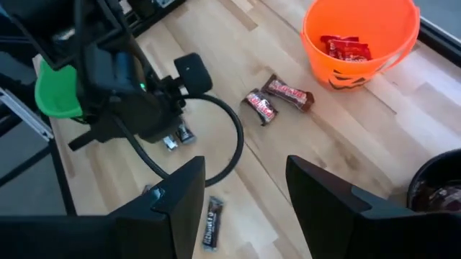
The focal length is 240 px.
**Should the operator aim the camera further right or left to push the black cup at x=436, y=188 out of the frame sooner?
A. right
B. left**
B

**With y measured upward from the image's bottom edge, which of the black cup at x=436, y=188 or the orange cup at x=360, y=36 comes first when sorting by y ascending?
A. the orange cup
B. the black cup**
B

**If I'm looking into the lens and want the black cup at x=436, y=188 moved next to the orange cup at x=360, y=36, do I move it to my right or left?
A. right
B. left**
A

